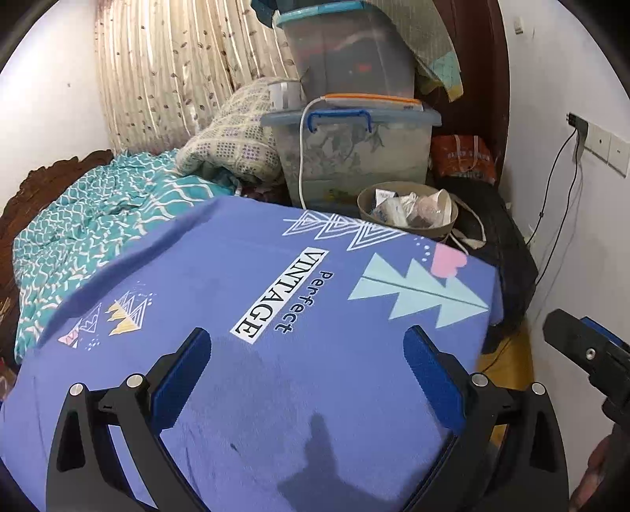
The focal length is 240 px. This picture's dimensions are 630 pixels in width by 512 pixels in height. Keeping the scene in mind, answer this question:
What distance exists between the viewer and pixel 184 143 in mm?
1372

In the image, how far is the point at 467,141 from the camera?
0.904m

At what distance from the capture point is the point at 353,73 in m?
0.453

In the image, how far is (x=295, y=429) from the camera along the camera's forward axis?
0.540 ft

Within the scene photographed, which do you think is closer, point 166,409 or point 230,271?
point 166,409

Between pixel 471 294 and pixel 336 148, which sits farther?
pixel 336 148

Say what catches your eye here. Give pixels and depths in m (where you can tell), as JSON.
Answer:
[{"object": "beige trash bin", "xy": [408, 227]}, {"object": "blue cloth", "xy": [276, 355], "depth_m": 0.225}, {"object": "teal quilt", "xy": [99, 221]}]

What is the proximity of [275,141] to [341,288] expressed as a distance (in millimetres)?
555

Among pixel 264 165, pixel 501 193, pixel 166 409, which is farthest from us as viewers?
pixel 501 193

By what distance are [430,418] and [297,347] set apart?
14.4cm

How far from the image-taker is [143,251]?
432 mm

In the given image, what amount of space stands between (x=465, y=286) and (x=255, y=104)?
0.799 meters

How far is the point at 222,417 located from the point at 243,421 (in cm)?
2.2

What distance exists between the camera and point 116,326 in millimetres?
288

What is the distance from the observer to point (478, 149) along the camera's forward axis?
2.953 feet

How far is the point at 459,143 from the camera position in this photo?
3.041ft

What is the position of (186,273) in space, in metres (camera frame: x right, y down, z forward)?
(-0.202, 0.014, 0.365)

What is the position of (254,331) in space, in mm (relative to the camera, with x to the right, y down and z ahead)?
(-59, 72, 252)
